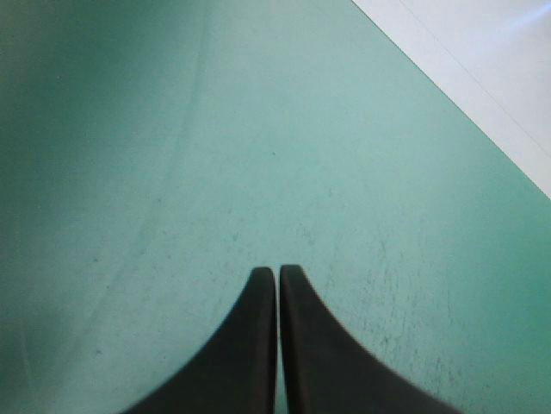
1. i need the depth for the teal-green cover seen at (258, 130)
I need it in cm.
~36.6 cm.
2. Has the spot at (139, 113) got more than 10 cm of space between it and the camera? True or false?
True.
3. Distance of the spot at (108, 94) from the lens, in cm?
~29.4 cm.
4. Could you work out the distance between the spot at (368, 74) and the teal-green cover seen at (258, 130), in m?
~0.195 m.
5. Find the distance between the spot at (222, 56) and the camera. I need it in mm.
~368 mm.
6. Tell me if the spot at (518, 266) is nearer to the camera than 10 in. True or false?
False.
